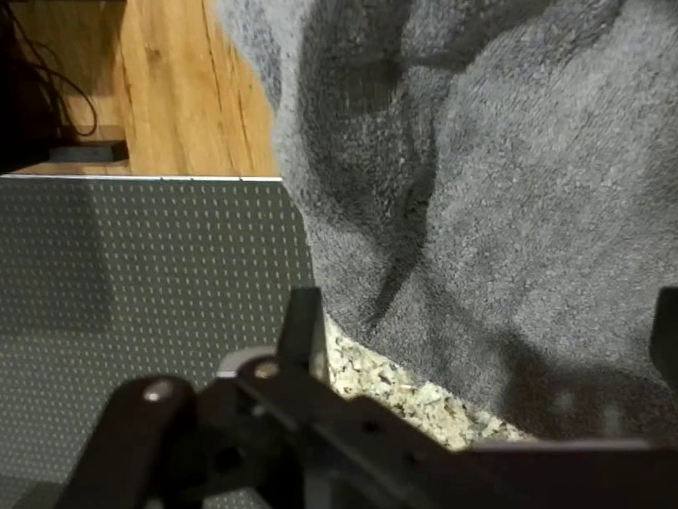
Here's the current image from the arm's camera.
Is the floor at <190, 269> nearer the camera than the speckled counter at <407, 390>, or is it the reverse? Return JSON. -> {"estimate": "speckled counter"}
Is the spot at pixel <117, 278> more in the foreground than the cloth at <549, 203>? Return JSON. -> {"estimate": false}
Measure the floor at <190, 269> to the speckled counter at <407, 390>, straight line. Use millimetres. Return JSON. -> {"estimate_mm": 1155}
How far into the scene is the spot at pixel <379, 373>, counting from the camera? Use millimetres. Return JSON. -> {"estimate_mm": 380}
